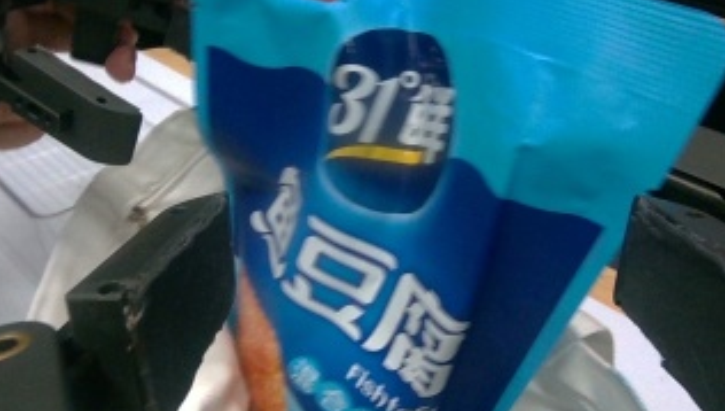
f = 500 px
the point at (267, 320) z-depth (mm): 212
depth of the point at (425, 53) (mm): 153
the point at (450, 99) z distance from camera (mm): 149
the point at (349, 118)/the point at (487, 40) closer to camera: point at (487, 40)
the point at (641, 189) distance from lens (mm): 124
